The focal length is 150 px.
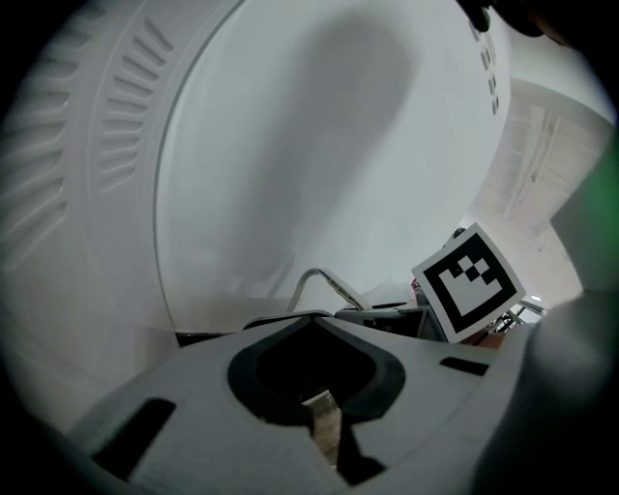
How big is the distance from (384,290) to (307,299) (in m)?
0.343

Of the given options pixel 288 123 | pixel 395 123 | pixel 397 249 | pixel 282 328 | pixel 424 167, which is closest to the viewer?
pixel 282 328

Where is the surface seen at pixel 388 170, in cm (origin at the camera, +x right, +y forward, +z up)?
(16.1, 25.2, 15.4)

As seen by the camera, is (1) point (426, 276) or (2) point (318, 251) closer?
(1) point (426, 276)

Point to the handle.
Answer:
[338, 286]

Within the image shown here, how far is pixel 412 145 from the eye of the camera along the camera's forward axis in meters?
0.231

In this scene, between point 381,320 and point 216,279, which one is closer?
point 381,320

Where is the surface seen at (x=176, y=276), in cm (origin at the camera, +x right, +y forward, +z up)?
(-24.3, 21.1, -5.6)

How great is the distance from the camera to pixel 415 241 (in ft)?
1.612

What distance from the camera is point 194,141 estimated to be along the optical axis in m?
0.123

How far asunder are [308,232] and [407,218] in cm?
31.4

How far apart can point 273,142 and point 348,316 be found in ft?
0.790

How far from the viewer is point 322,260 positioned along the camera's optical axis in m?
0.343

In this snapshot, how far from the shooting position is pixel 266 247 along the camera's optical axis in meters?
0.259

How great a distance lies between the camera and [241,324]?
15.18 inches

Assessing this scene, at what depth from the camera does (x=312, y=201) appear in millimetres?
238

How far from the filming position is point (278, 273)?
12.26 inches

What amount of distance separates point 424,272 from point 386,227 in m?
0.303
